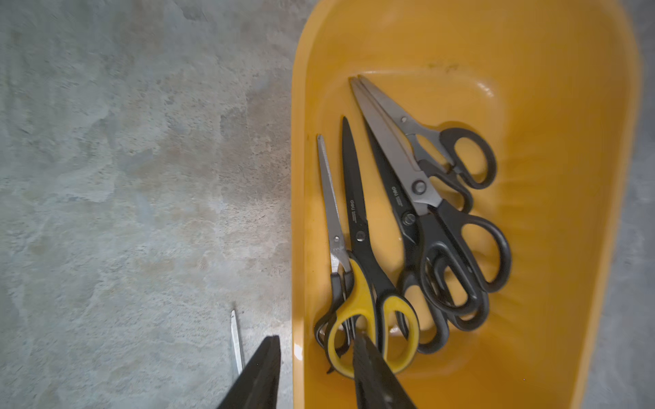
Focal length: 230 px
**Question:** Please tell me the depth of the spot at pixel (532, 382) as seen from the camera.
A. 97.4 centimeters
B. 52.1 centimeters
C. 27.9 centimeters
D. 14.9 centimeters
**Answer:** D

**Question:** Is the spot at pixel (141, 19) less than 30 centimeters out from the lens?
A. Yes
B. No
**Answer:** A

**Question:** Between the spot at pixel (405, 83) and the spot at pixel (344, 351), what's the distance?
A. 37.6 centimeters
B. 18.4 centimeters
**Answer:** B

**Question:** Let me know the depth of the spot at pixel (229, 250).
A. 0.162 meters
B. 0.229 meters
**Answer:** A

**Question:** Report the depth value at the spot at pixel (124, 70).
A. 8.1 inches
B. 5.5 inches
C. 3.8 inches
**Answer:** B

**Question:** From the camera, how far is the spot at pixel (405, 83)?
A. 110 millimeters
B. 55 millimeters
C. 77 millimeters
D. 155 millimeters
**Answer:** D

